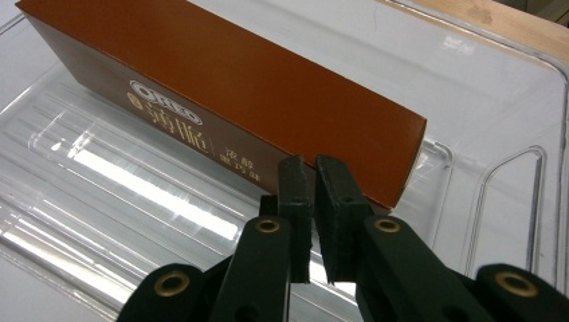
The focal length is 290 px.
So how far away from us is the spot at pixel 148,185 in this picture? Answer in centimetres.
About 16.1 centimetres.

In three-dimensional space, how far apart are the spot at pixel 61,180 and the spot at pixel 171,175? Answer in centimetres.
About 5.8 centimetres.

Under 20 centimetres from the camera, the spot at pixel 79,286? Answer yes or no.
Yes.

